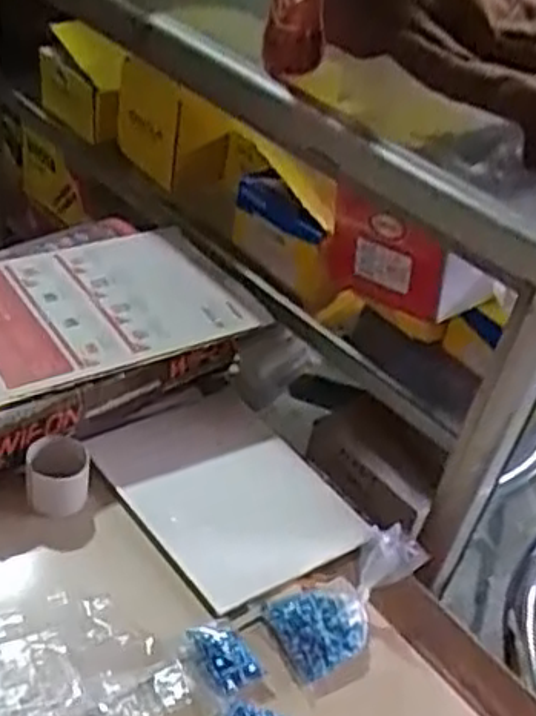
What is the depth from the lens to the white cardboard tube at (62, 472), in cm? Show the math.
Opposite edges: (56, 434), (56, 519)
Actual size across the line of sight: about 8.2 cm
Size in pixels = 519 - 434 = 85 px
Focal length: about 910 px
Distance from the camera = focal length * actual size / size in pixels = 910 * 8.2 / 85 = 87.8 cm
